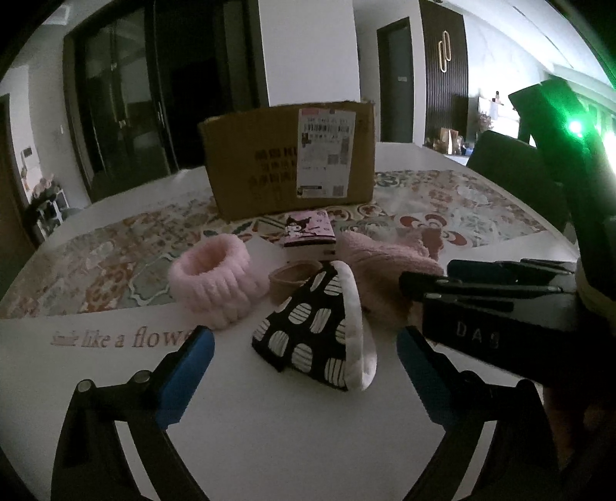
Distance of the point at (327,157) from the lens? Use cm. 29.2
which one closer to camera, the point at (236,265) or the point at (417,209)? point at (236,265)
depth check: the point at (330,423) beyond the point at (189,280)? No
